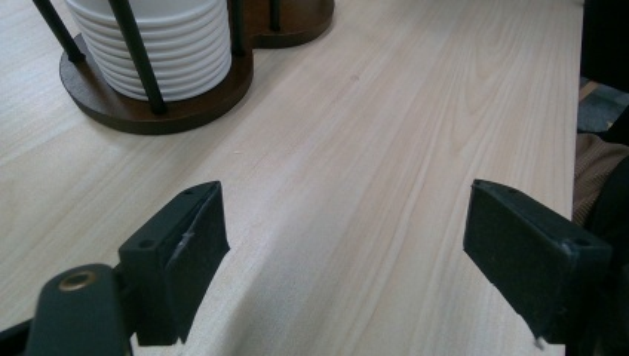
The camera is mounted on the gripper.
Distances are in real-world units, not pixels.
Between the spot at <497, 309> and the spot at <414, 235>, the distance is 48 millimetres.
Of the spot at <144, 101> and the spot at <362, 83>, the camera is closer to the spot at <144, 101>.
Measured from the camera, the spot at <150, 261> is 62 millimetres away.
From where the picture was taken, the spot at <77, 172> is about 156 millimetres away.
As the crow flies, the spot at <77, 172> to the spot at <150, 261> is 128 millimetres.
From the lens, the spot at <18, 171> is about 153 millimetres away.
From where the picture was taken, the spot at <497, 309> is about 146 millimetres away.
